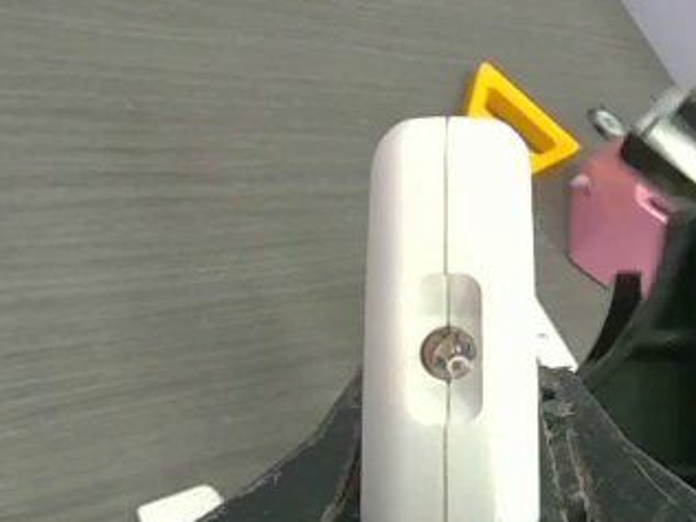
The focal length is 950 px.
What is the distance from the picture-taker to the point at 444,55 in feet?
2.345

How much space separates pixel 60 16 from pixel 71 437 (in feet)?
0.814

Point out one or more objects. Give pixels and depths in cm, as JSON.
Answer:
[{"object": "remote", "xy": [448, 376], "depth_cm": 9.7}]

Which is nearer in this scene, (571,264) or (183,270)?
(183,270)

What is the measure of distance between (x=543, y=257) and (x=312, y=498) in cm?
55.2

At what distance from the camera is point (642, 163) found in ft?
1.074

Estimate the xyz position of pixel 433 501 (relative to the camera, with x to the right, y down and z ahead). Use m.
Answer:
(0.009, 0.024, 0.094)

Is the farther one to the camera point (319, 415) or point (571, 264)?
point (571, 264)

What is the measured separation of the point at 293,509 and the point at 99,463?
32.9cm

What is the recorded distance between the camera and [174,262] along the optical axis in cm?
47.7

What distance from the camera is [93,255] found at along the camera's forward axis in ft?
1.502

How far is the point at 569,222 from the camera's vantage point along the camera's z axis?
2.173 feet

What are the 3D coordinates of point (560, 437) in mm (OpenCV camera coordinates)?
(25, 21, 108)

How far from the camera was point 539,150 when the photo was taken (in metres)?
0.698

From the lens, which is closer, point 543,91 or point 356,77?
point 356,77

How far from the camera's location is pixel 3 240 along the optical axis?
440mm

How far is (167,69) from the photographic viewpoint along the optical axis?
0.556 meters

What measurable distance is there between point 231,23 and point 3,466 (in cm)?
32.6
